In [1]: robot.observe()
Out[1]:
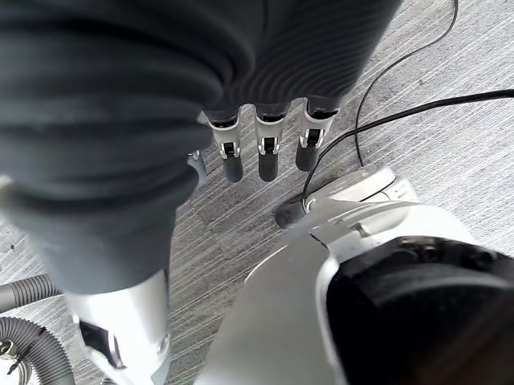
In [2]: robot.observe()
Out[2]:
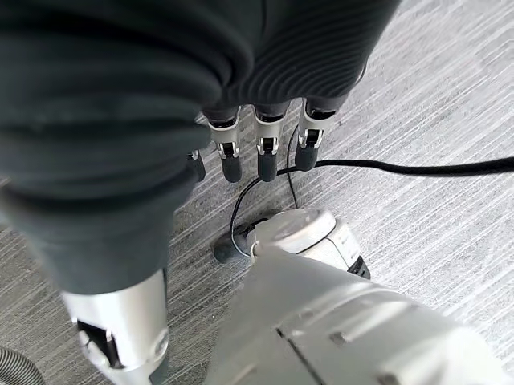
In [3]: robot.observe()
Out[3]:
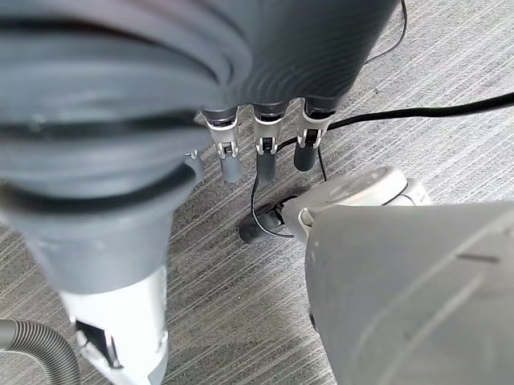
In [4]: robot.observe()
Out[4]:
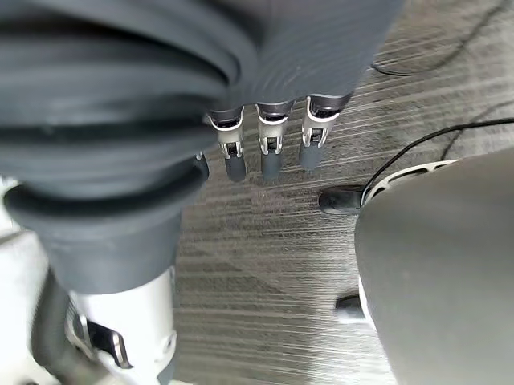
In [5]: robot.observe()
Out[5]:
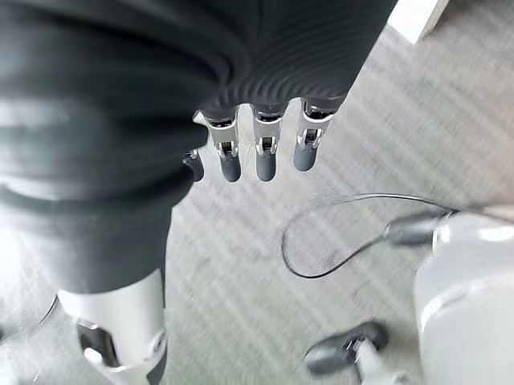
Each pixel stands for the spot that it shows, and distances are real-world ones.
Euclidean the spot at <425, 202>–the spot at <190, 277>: 24 inches.
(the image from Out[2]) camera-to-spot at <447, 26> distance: 21 inches.
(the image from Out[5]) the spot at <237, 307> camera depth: 26 inches.
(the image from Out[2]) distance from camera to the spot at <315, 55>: 3 inches.
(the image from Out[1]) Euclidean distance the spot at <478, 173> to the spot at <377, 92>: 10 inches.
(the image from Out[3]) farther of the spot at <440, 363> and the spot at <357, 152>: The spot at <357, 152>.
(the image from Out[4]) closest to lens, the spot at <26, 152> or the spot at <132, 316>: The spot at <26, 152>.
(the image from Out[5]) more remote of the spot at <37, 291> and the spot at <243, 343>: The spot at <37, 291>.
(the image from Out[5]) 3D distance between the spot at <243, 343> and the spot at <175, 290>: 9 inches.
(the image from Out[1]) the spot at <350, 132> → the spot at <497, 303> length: 21 inches.
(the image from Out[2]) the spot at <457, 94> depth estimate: 22 inches.
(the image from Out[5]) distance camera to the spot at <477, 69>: 22 inches.
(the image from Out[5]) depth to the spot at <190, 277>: 27 inches.
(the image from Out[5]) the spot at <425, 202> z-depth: 22 inches.
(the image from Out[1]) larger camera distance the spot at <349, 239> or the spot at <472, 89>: The spot at <472, 89>.
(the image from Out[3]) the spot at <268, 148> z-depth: 8 inches.
